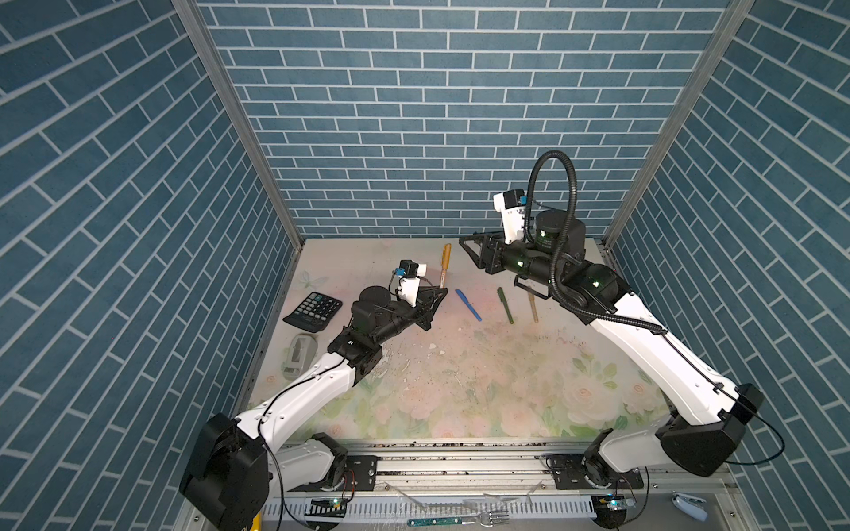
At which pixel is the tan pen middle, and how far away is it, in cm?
(531, 292), 55.0 cm
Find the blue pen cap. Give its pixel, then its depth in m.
(461, 294), 1.078 m
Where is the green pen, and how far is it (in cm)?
(501, 295), 107.3 cm
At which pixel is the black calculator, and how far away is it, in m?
(314, 313), 1.007 m
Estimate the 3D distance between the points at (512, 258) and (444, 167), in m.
0.56
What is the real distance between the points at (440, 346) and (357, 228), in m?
0.56
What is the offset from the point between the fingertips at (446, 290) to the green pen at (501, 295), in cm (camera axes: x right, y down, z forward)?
18.8, 3.5, 32.6
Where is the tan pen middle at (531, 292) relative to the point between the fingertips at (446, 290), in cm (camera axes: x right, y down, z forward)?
14.1, -0.9, -19.7
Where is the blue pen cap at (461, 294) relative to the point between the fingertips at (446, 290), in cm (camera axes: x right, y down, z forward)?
5.4, 3.4, 33.1
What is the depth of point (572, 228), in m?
0.47
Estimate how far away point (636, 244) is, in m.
1.12
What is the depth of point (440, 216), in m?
1.18
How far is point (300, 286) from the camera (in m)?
1.10
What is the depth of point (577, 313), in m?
0.48
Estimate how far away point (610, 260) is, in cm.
124.8
